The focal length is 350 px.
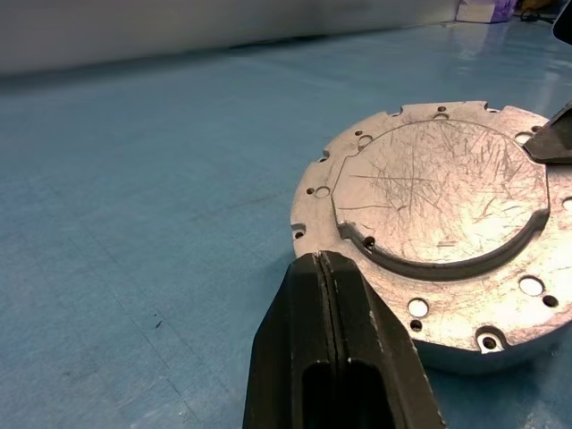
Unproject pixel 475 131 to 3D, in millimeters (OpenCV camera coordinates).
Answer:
(67, -32, 123)

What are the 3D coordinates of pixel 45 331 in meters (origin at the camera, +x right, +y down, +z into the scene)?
(-0.082, 0.037, 0.121)

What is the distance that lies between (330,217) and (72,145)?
213mm

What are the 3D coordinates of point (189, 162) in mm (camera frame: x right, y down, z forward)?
(-61, -39, 228)

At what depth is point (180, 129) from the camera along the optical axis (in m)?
0.27

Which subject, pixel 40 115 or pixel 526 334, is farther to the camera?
pixel 40 115

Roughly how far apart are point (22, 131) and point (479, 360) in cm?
32.1

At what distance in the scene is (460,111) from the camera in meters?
0.13

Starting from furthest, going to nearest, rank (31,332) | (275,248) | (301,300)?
(275,248), (31,332), (301,300)

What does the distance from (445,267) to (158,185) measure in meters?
0.16

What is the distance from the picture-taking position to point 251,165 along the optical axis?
22.4cm

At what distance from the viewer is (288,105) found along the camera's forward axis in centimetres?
32.6

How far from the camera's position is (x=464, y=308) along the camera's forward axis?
9.2 cm

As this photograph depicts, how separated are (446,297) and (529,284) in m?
0.02

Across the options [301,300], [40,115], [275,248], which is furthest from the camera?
[40,115]

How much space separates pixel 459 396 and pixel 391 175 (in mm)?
72

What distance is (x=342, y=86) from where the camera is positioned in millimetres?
384

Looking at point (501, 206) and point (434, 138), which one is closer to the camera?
point (501, 206)

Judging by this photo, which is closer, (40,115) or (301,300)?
(301,300)

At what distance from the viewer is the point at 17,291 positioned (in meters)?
0.14

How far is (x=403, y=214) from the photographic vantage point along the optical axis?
11.2cm

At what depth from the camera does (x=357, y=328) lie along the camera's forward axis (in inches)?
2.61
